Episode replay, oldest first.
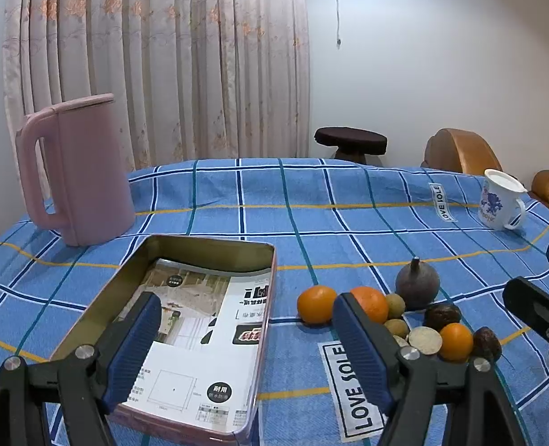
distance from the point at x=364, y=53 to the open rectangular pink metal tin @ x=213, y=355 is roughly 2733 mm
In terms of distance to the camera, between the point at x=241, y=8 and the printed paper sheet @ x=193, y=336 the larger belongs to the point at x=241, y=8.
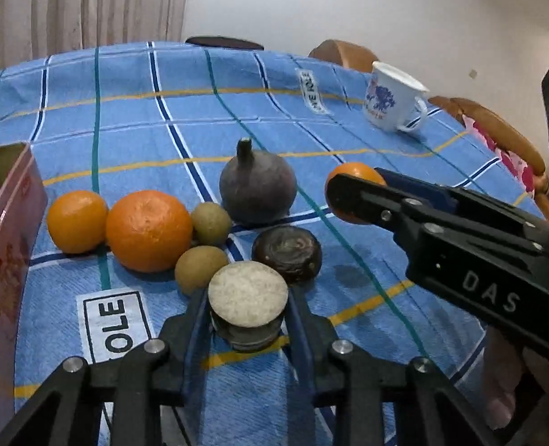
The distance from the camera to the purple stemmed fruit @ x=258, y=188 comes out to 162 mm.
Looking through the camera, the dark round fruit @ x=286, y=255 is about 143 mm away.
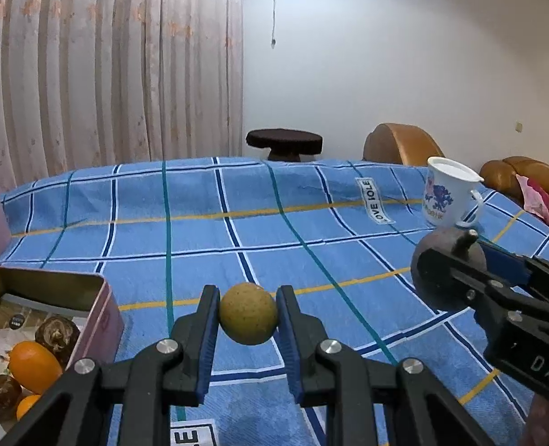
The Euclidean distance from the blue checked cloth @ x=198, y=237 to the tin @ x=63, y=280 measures 171 mm.
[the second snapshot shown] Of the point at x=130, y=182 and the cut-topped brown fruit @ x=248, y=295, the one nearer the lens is the cut-topped brown fruit @ x=248, y=295.
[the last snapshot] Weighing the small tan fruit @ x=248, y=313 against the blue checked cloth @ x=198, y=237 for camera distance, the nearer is the small tan fruit.
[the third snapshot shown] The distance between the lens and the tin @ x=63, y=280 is 170 mm.
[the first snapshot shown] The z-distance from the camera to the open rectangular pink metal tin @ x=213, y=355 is 210 mm.
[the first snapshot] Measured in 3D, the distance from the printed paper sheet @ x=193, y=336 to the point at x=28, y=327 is 189 mm.
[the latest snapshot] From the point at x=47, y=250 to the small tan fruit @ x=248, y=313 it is 314 mm.
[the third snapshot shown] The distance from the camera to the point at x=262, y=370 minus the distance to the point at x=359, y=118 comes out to -2178 mm.
